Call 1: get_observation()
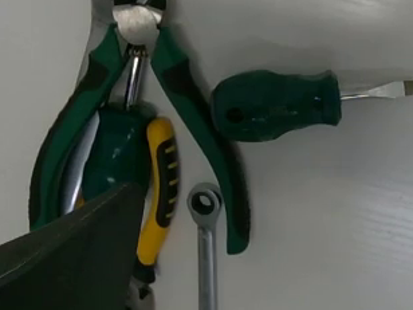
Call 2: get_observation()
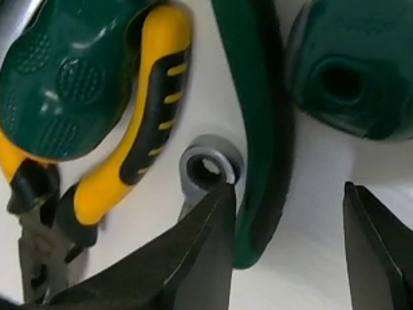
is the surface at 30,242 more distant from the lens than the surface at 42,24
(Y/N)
Y
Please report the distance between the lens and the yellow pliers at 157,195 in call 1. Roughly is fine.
Approximately 0.29 metres
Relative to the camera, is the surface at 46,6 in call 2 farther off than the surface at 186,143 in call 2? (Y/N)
N
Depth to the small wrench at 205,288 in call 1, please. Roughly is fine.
Approximately 0.31 metres
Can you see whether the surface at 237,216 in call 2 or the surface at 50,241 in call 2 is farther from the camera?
The surface at 50,241 in call 2
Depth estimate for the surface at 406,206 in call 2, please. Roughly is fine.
Approximately 0.15 metres
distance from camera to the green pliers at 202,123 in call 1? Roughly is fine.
Approximately 0.26 metres
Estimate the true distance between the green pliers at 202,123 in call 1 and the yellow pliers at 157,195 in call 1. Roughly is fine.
Approximately 0.05 metres
